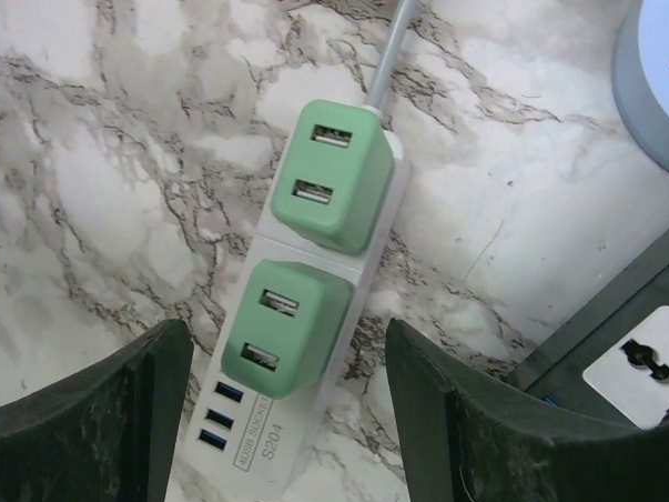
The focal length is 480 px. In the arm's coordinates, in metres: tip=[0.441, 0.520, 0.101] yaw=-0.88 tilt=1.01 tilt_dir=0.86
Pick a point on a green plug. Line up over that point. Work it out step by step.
Green plug: pixel (297, 297)
Where the gripper would land: (285, 330)
Error right in the image ≈ 0.005 m
Error up in the image ≈ 0.010 m
Image right, in the arm's axes = (cos(yaw), sin(yaw)) = (cos(-0.88), sin(-0.88)) = (0.637, -0.771)
Image up, in the arm's axes = (-sin(yaw), cos(yaw)) = (0.771, 0.637)
Move = error right * image right + error up * image up = 0.005 * (0.637, -0.771) + 0.010 * (0.771, 0.637) = (0.011, 0.003) m
New position = tip + move = (0.441, 0.520) + (0.011, 0.003) = (0.452, 0.523) m
Distance to move = sqrt(0.011^2 + 0.003^2) = 0.011 m
Lined up already (within 0.02 m)? 0.011 < 0.02, so yes
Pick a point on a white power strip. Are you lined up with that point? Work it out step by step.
White power strip: pixel (271, 432)
Where the gripper would land: (285, 330)
Error right in the image ≈ -0.020 m
Error up in the image ≈ -0.042 m
Image right, in the arm's axes = (cos(yaw), sin(yaw)) = (cos(-0.88), sin(-0.88)) = (0.637, -0.771)
Image up, in the arm's axes = (-sin(yaw), cos(yaw)) = (0.771, 0.637)
Move = error right * image right + error up * image up = -0.020 * (0.637, -0.771) + (-0.042) * (0.771, 0.637) = (-0.045, -0.011) m
New position = tip + move = (0.441, 0.520) + (-0.045, -0.011) = (0.396, 0.509) m
Distance to move = sqrt((-0.045)^2 + (-0.011)^2) = 0.046 m
Lined up (within 0.02 m)? 0.046 >= 0.02, so no
